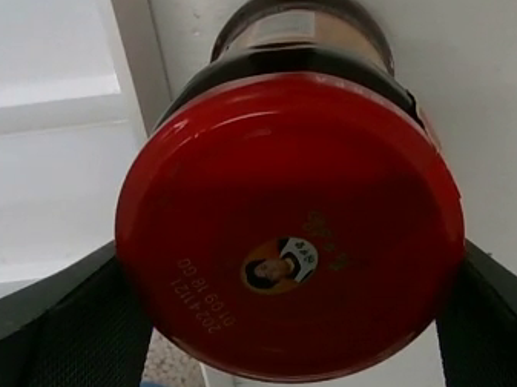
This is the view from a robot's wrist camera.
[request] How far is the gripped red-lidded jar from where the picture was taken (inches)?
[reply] 4.1 inches
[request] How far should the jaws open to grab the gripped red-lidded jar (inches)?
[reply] 2.5 inches
